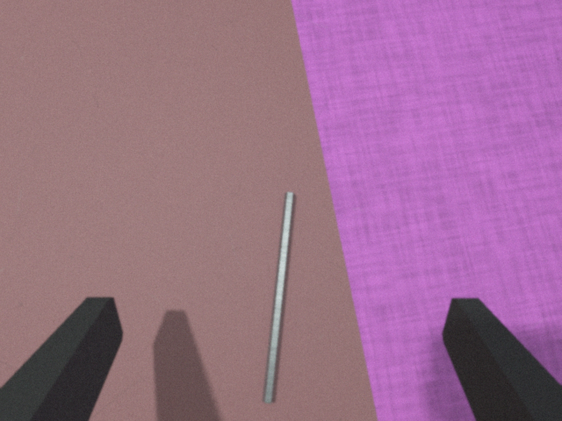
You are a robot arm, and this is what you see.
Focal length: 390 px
Estimate the camera's range to the point at 355,119. I need it in metres. Use a full sentence.
The point at 355,119 lies at roughly 0.147 m from the camera.
distance camera the point at 353,315
I need it in metres. Use a full sentence.
Looking through the camera, the point at 353,315 is about 0.132 m away.
distance camera the point at 427,199
I need it in metres. Tell me briefly.
The depth of the point at 427,199 is 0.142 m.
please estimate depth for the point at 290,175
I need it in metres. Use a full sentence.
By my estimate, the point at 290,175 is 0.141 m from the camera.
Tell me the distance between the camera and the point at 454,142. I need it in metres. Use a full sentence.
The camera's distance to the point at 454,142 comes out to 0.147 m.
What's the z-distance of the point at 435,92 from the camera? I need it in metres. Use a full sentence.
Relative to the camera, the point at 435,92 sits at a depth of 0.151 m.
